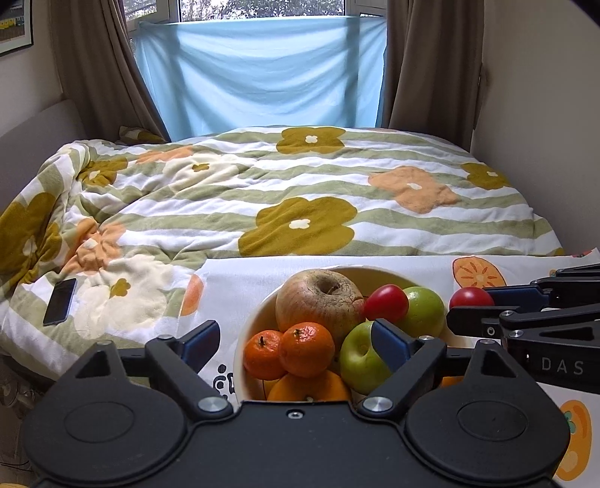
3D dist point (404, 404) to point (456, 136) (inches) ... 65.0
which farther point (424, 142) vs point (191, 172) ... point (424, 142)
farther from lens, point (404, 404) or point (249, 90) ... point (249, 90)
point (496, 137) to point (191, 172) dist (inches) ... 54.6
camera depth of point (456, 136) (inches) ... 49.6
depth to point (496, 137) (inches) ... 39.8
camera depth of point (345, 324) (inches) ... 7.7
